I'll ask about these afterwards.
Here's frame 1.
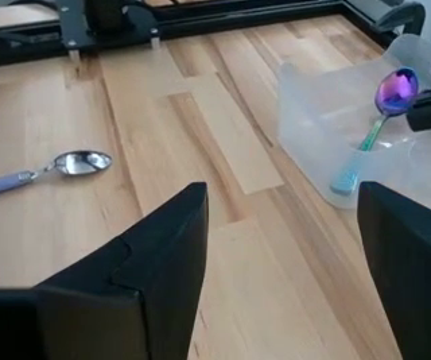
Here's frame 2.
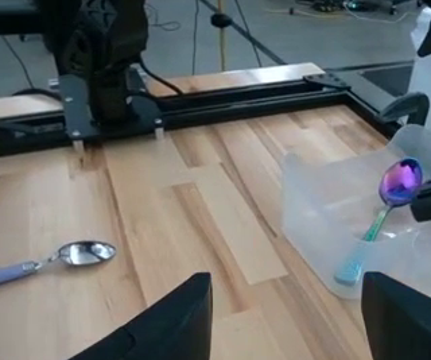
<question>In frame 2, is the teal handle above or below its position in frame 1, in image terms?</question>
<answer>below</answer>
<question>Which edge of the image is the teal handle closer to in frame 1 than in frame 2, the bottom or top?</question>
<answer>top</answer>
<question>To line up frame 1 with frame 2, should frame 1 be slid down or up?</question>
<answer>down</answer>
